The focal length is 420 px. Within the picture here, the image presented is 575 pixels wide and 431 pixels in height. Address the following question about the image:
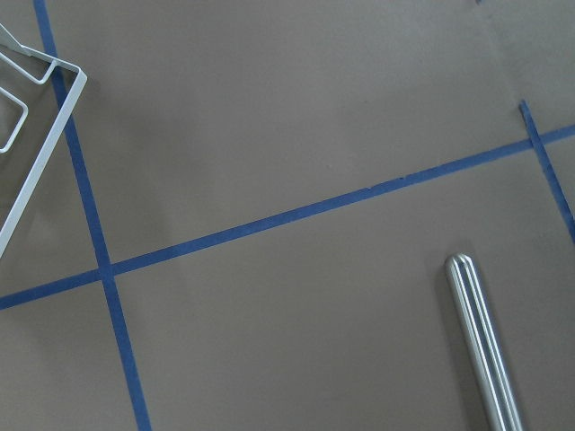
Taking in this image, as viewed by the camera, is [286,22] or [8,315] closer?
[8,315]

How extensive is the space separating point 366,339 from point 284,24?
0.30 meters

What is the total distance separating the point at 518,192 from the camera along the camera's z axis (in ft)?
1.25

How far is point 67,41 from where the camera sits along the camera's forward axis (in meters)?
0.38

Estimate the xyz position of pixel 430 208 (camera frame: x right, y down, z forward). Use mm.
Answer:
(127, -8, 373)

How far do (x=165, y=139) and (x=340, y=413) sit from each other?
27.5 centimetres

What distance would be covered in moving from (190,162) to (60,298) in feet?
0.51

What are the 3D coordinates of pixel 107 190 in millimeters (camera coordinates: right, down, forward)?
(-154, -23, 358)

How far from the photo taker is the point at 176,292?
1.141 feet

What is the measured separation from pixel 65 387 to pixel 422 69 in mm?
415

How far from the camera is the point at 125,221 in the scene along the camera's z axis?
355mm

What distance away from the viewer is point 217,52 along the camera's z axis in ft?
1.26

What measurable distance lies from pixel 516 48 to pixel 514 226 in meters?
0.18

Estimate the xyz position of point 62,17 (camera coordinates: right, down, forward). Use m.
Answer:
(-0.206, -0.183, 0.380)

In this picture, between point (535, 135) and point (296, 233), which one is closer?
point (296, 233)

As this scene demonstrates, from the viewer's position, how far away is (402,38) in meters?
0.40

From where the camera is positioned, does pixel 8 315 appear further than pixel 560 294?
No

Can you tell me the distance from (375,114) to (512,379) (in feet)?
0.85

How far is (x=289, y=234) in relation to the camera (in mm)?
362

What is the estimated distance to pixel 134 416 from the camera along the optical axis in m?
0.33

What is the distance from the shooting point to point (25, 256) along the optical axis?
345 millimetres
